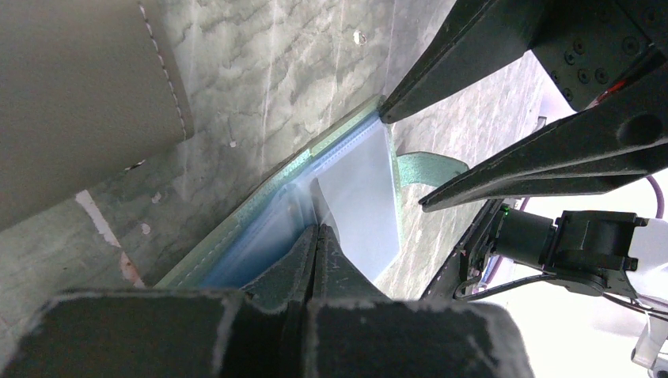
Of point <116, 348> and point <380, 169>, is the latter farther from the camera? Write 1 for yes and 0 for no.
1

Of point <335, 207> and point <541, 240>, is the latter farther from the camera? Write 1 for yes and 0 for no.
1

Of point <375, 139> and point <410, 185>, is the latter farther from the camera? Write 1 for yes and 0 for no.
1

